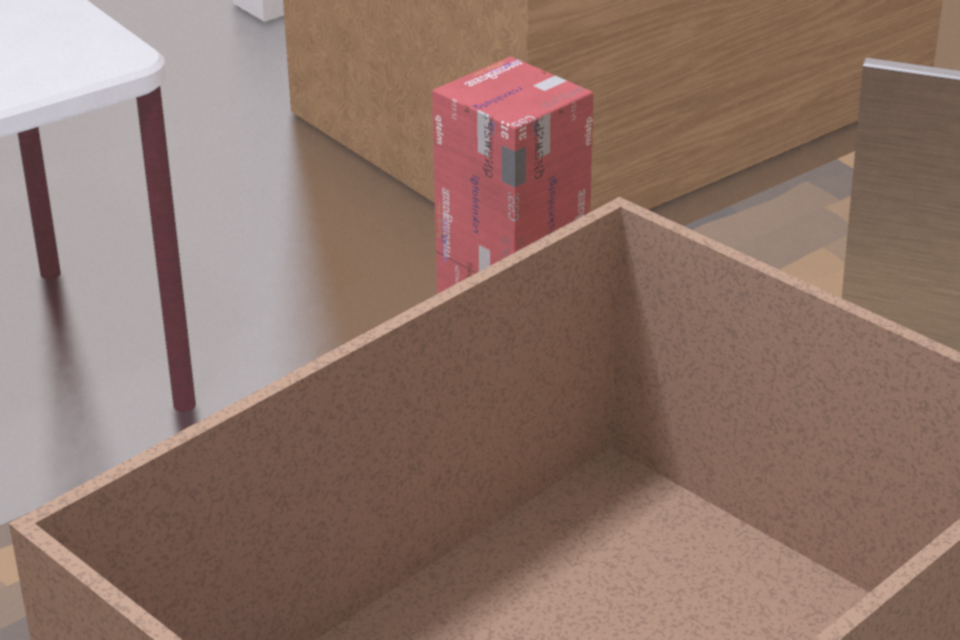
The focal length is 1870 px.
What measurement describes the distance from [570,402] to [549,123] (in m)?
0.161

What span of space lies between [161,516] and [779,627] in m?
0.341

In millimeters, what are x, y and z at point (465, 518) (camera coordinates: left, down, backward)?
(8, 111, -1046)

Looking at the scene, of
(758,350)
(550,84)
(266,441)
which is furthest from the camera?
(550,84)

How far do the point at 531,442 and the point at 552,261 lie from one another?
0.115 meters

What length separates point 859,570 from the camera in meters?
1.016

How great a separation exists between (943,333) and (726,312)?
22.8 centimetres

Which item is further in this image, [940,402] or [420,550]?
[420,550]

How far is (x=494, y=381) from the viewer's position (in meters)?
1.015

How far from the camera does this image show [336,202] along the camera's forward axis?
2.702 metres

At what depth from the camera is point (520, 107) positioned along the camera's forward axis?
1073 mm

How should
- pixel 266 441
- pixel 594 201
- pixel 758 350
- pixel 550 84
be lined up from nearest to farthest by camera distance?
1. pixel 266 441
2. pixel 758 350
3. pixel 550 84
4. pixel 594 201

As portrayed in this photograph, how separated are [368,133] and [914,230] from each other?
1709 mm

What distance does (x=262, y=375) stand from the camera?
92.03 inches

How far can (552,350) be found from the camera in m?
1.043

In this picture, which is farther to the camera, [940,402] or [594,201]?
[594,201]

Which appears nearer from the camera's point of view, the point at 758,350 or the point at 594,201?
the point at 758,350

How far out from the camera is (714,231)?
1.347 meters

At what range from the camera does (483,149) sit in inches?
42.51

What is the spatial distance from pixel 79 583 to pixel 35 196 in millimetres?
1754

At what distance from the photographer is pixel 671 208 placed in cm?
268.0

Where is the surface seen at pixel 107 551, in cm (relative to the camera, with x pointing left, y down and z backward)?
(16.9, 10.5, -85.0)

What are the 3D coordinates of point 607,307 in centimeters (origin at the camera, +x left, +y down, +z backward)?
(-7.3, -0.7, -106.6)
